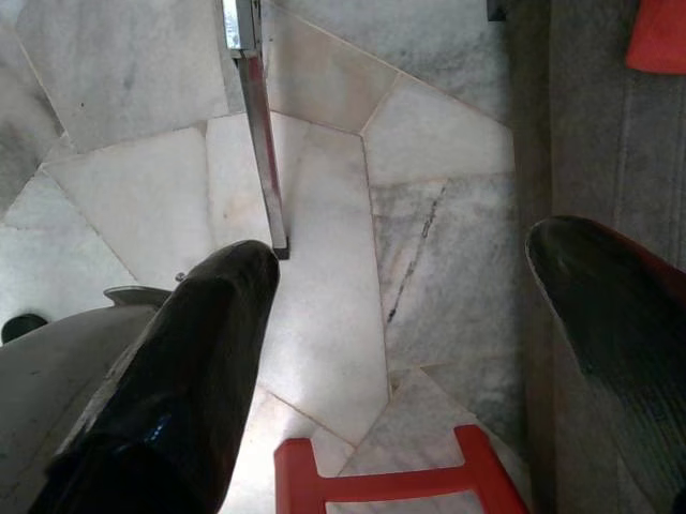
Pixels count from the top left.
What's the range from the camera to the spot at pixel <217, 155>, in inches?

Roughly 23.9 in.

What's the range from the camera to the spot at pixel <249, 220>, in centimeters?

Roughly 62.0 cm.

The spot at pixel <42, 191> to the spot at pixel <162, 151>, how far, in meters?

Roughly 0.172 m.

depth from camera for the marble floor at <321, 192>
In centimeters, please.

Roughly 62.5 cm.

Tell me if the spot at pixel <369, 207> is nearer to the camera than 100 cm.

Yes.

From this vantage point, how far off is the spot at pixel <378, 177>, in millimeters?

Roughly 630 mm.

